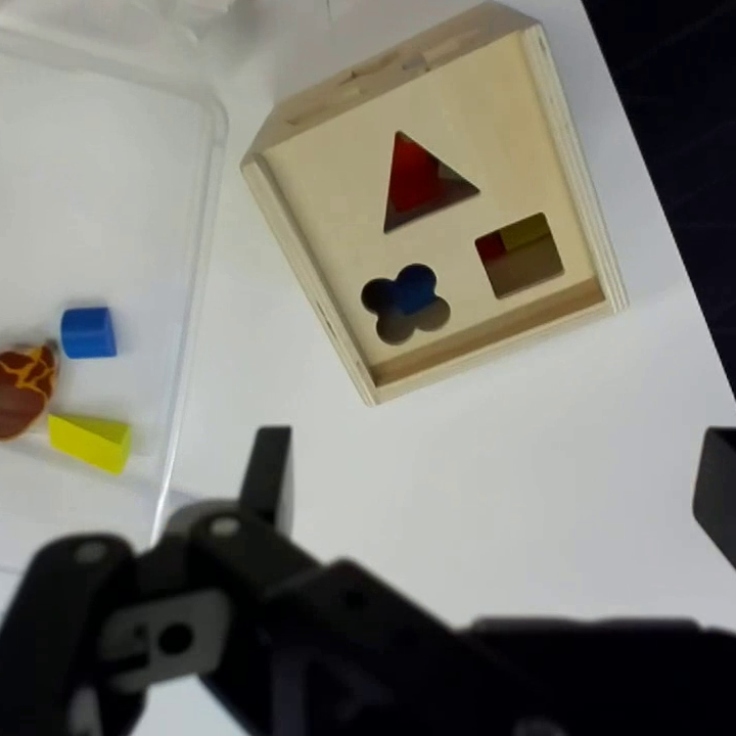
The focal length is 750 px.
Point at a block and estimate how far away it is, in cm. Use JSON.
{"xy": [89, 438], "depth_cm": 53.5}
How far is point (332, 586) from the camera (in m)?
0.094
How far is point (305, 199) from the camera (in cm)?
34.1
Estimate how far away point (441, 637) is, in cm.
8.5
